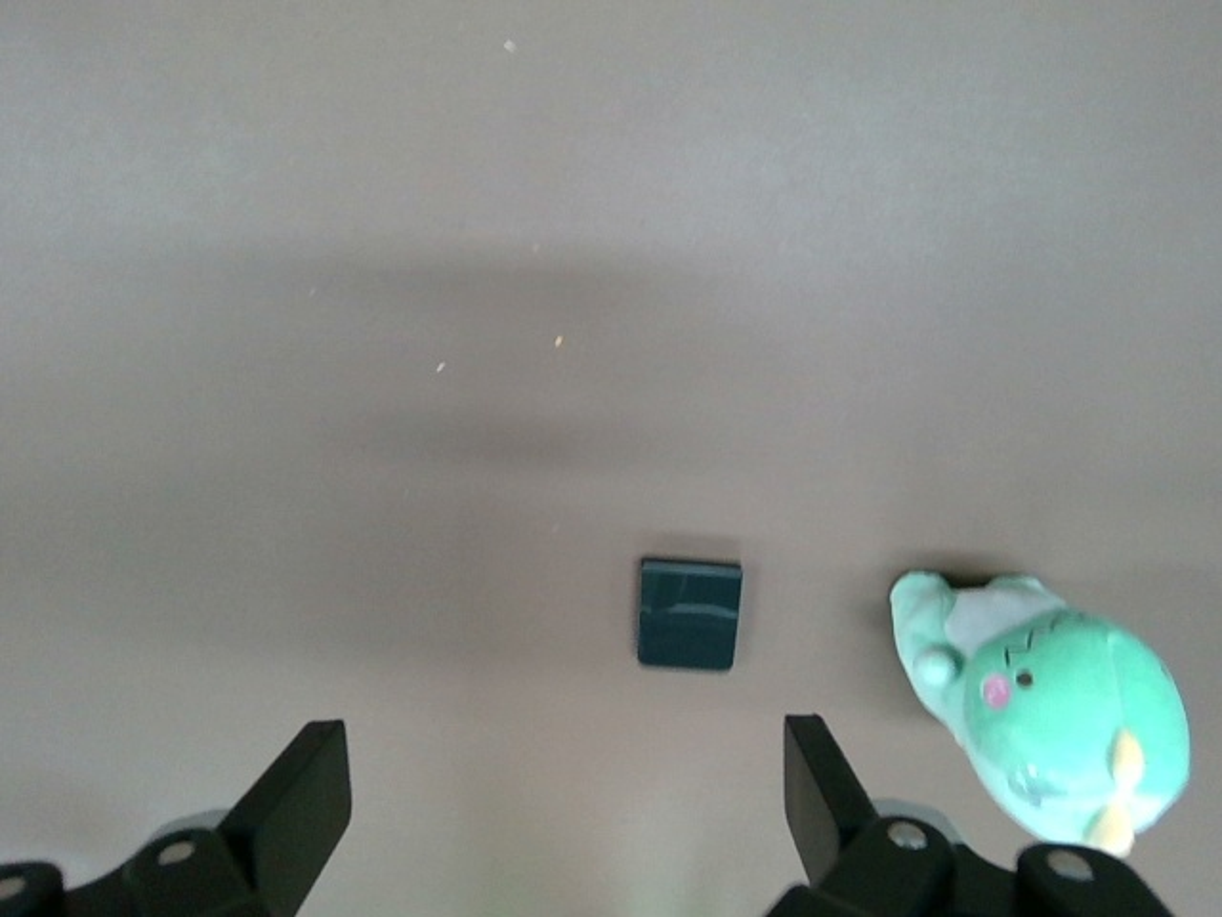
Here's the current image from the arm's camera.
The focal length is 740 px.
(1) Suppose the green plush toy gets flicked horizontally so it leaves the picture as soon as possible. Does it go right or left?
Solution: Right.
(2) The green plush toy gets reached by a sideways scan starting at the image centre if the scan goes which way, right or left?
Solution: Right.
